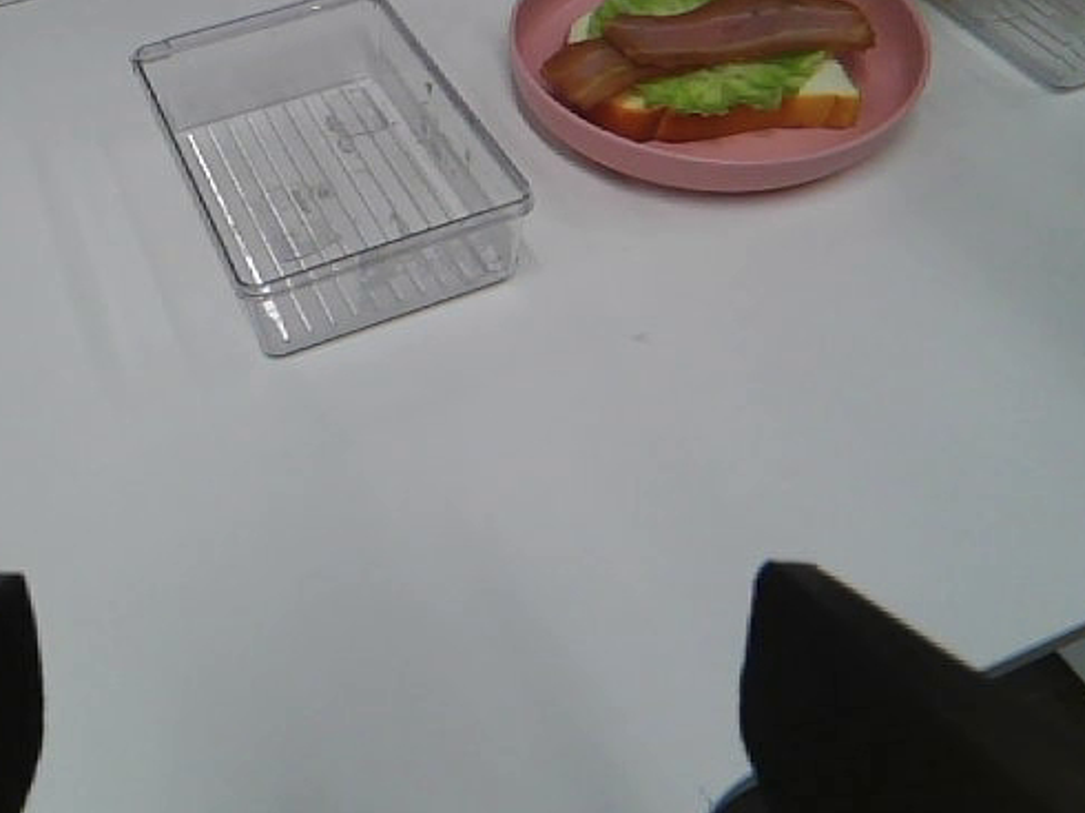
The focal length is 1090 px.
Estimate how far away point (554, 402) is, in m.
0.450
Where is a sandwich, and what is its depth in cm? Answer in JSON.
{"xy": [689, 56], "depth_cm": 54.3}
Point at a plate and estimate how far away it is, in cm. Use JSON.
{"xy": [769, 160], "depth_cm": 50.0}
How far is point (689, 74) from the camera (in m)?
0.544
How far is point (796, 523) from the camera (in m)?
0.408
